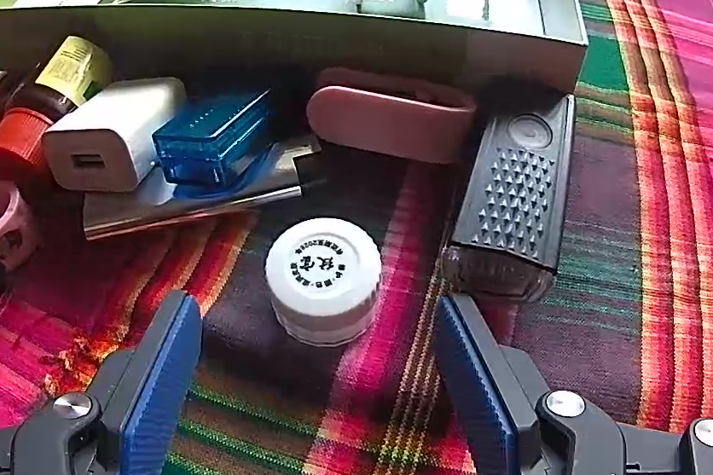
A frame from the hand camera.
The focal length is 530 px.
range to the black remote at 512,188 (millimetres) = 123
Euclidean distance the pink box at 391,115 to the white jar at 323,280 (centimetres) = 5.3
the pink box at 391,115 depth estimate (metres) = 0.144
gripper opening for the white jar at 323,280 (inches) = 1.0
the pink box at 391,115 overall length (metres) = 0.045
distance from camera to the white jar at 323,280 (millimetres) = 114
